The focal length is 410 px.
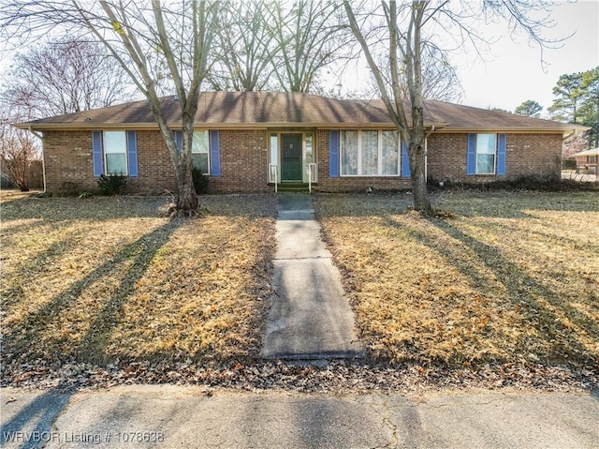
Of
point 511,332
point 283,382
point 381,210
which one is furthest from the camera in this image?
point 381,210

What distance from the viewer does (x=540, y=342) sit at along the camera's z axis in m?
3.68

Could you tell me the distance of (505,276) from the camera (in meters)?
4.98

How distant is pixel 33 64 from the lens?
2186cm

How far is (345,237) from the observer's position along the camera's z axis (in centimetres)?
708

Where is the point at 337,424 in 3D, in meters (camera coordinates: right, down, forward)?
(0.24, 1.28, 2.64)

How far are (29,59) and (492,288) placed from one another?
25658 mm

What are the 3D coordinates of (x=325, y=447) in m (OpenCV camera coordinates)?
(0.15, 1.32, 2.42)

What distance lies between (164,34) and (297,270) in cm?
606

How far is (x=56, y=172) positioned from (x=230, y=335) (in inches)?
506

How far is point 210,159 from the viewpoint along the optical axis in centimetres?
1381

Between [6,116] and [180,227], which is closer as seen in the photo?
[180,227]

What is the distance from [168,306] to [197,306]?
0.32 metres

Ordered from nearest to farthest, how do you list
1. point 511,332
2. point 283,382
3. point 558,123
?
point 283,382 < point 511,332 < point 558,123

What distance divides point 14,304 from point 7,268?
128 cm

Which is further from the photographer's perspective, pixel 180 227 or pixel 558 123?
pixel 558 123

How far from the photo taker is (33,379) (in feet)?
10.7

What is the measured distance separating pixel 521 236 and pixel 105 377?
647 centimetres

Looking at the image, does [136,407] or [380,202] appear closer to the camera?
[136,407]

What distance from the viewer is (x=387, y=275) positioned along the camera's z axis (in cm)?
515

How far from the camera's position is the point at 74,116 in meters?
14.0

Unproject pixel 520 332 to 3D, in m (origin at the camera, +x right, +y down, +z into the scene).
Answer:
(2.05, 1.00, 3.81)

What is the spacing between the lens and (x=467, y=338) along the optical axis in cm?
372
